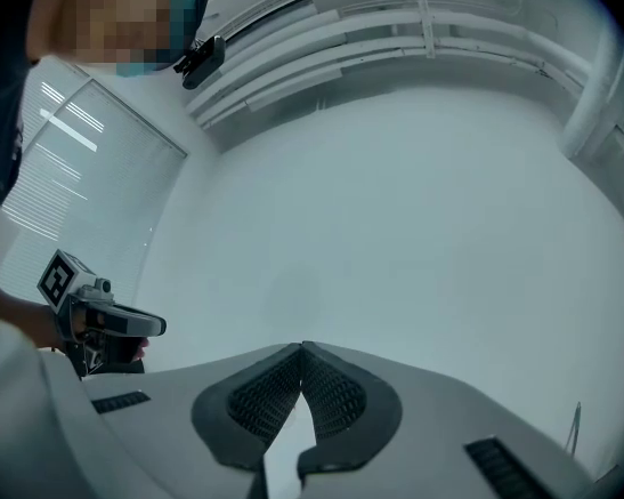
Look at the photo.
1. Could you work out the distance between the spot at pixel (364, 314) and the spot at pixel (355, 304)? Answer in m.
0.052
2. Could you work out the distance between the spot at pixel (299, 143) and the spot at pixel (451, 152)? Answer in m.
0.942
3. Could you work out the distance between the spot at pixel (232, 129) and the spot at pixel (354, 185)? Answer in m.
1.802
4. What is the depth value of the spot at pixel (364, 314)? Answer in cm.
60.0
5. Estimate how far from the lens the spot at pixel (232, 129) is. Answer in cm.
169.1
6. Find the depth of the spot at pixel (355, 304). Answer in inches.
24.7
